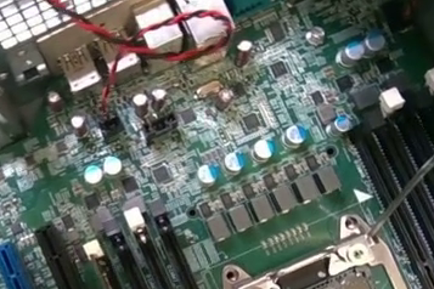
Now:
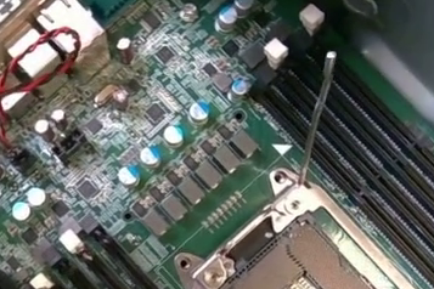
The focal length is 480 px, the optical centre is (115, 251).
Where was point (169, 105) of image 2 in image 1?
[267, 119]
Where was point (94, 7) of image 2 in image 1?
[228, 2]
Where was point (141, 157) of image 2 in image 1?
[225, 160]
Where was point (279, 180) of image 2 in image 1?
[348, 225]
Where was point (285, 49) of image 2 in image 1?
[401, 101]
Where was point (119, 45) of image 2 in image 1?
[240, 46]
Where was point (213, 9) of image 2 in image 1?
[340, 40]
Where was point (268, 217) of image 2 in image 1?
[326, 258]
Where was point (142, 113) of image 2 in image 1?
[238, 119]
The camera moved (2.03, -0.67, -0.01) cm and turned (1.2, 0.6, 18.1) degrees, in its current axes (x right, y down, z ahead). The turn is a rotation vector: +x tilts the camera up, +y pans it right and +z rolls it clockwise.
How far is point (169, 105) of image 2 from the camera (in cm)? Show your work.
In image 1: (267, 119)
Lens distortion: small
Corrected for the turn = (267, 119) rotated by (-1.2, -0.6, -18.1) degrees = (214, 91)
Parallax in x = 214 - 169 = 45 px
Pixels from centre = 214 - 115 = 99 px
Depth = (focal length * move right - pixels from centre * move ahead) / parallax = (480 * 2.03 - 99 * (-0.01)) / 45 = (974.4 - (-0.99)) / 45 = 975.39 / 45 = 21.7 cm
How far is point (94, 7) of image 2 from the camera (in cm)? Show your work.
In image 1: (228, 2)
Lens distortion: small
Corrected for the turn = (228, 2) rotated by (-1.2, -0.6, -18.1) degrees = (141, -7)
Parallax in x = 141 - 94 = 47 px
Pixels from centre = 141 - 115 = 26 px
Depth = (focal length * move right - pixels from centre * move ahead) / parallax = (480 * 2.03 - 26 * (-0.01)) / 47 = (974.4 - (-0.26)) / 47 = 974.66 / 47 = 20.7 cm
